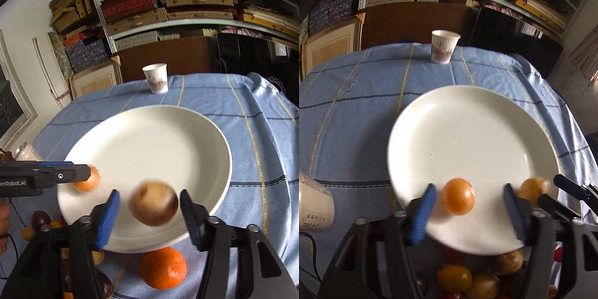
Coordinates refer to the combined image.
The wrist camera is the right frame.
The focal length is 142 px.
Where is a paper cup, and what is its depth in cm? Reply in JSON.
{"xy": [444, 47], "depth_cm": 27.1}
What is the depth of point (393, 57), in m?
0.283
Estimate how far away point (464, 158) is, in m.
0.197
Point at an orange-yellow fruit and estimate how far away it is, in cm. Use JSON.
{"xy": [458, 197], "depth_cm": 12.8}
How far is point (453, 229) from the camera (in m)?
0.133
